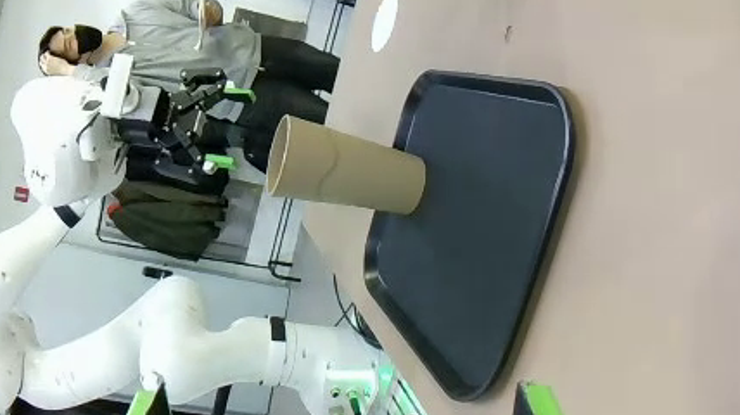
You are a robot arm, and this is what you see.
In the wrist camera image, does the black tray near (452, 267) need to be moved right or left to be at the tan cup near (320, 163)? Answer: Left.
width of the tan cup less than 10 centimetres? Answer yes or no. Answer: Yes.
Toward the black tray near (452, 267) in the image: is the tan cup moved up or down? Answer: Down.
